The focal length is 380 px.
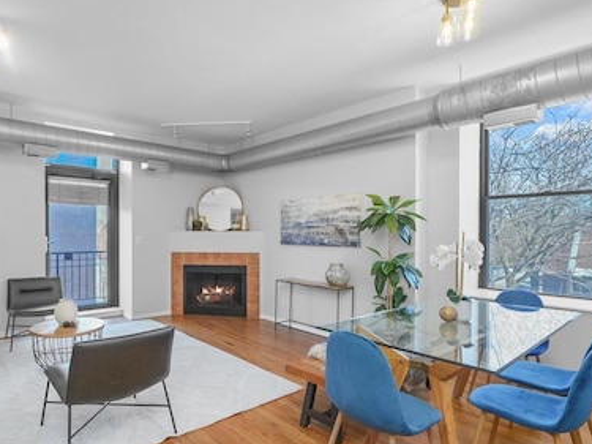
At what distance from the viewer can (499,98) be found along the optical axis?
328cm

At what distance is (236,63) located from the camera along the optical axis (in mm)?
3284

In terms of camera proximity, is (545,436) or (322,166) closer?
(545,436)

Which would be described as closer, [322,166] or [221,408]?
[221,408]

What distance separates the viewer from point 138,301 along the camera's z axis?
539 centimetres

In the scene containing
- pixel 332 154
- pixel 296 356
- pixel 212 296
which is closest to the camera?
pixel 296 356

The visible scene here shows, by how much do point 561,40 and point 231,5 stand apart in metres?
2.52

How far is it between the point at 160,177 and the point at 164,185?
0.15 meters

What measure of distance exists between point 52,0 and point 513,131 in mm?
4329

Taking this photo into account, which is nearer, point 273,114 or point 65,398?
point 65,398

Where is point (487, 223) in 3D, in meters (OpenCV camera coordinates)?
(1.95, 0.02, 4.40)

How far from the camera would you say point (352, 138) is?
166 inches

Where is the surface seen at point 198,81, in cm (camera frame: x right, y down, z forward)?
(-100, -138, 361)

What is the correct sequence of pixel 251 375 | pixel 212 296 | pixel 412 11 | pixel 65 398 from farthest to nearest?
1. pixel 212 296
2. pixel 251 375
3. pixel 412 11
4. pixel 65 398

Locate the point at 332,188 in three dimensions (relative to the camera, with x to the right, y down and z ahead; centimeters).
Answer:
(39, -41, 493)

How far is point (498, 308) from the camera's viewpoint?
10.4ft

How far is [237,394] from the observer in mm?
3049

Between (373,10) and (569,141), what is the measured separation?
2.57 m

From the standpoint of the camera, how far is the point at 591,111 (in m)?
3.96

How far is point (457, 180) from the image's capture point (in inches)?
164

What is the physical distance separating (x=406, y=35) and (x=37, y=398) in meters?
3.97

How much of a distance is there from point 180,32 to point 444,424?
9.69ft

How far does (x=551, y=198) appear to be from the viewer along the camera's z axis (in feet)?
13.4
